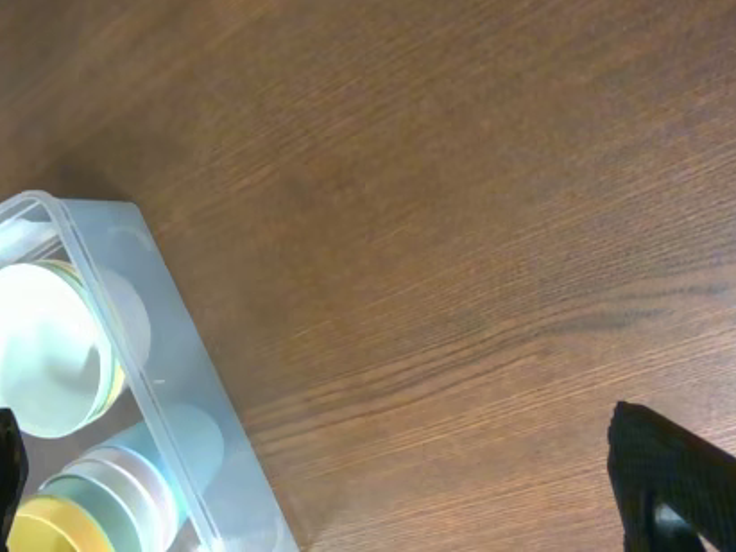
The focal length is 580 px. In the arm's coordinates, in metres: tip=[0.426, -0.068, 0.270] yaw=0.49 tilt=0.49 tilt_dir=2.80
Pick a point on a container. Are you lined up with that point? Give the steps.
Container: at (90, 235)
Going straight down, the gripper lands at: (462, 254)
Error right in the picture ~ -0.217 m
Error up in the picture ~ 0.010 m
Picture right, in the arm's axes = (cos(yaw), sin(yaw)) = (cos(0.49), sin(0.49)) = (0.882, 0.471)
Picture up, in the arm's axes = (-sin(yaw), cos(yaw)) = (-0.471, 0.882)
Move = error right * picture right + error up * picture up = -0.217 * (0.882, 0.471) + 0.010 * (-0.471, 0.882) = (-0.196, -0.093) m
New position = tip + move = (0.426, -0.068) + (-0.196, -0.093) = (0.230, -0.161) m
Length of the move = sqrt((-0.196)**2 + (-0.093)**2) = 0.217 m
Lined up (within 0.02 m)? 0.217 >= 0.02, so no
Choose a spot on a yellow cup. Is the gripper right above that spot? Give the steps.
Yellow cup: at (51, 515)
Going straight down, the gripper lands at: (462, 254)
Error right in the picture ~ -0.184 m
Error up in the picture ~ -0.124 m
Picture right, in the arm's axes = (cos(yaw), sin(yaw)) = (cos(0.49), sin(0.49)) = (0.882, 0.471)
Picture up, in the arm's axes = (-sin(yaw), cos(yaw)) = (-0.471, 0.882)
Move = error right * picture right + error up * picture up = -0.184 * (0.882, 0.471) + (-0.124) * (-0.471, 0.882) = (-0.104, -0.196) m
New position = tip + move = (0.426, -0.068) + (-0.104, -0.196) = (0.322, -0.264) m
Length of the move = sqrt((-0.104)**2 + (-0.196)**2) = 0.222 m
Lined up (within 0.02 m)? 0.222 >= 0.02, so no
